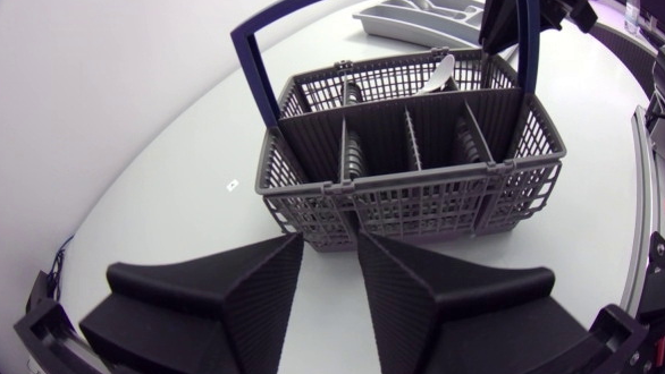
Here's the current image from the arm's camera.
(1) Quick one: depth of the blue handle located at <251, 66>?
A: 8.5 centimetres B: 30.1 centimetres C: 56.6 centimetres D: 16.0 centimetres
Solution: D
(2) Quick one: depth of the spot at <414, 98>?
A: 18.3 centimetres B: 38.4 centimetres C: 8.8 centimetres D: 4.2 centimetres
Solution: A
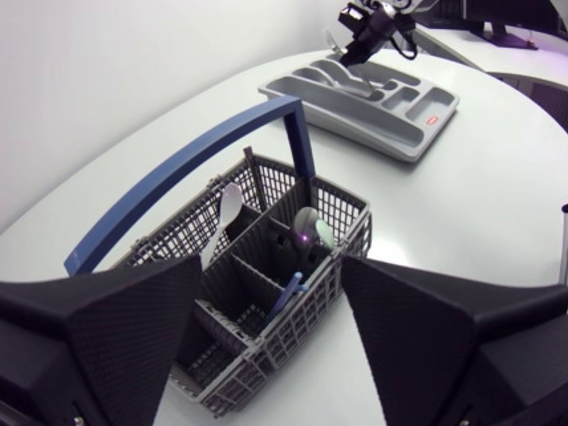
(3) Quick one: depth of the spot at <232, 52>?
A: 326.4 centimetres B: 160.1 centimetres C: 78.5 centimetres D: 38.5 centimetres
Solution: C
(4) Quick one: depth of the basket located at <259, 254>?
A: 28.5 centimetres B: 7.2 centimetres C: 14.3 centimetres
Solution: A
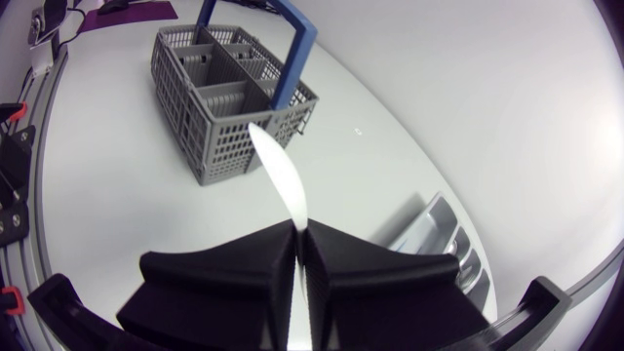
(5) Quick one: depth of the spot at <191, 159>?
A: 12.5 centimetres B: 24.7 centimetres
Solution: B
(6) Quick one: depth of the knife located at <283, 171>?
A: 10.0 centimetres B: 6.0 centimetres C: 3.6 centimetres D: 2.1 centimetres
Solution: A
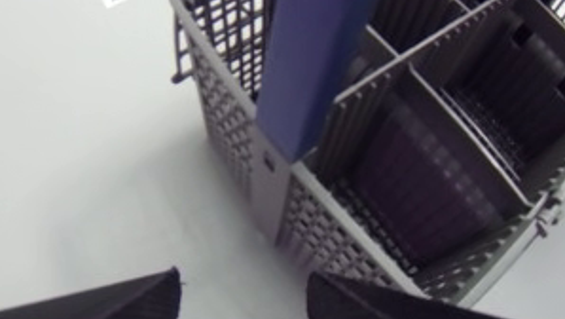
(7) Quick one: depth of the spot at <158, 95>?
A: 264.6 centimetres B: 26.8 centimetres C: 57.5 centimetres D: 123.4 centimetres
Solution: B
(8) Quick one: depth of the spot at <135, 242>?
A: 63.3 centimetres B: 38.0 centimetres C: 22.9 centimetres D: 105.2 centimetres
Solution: C
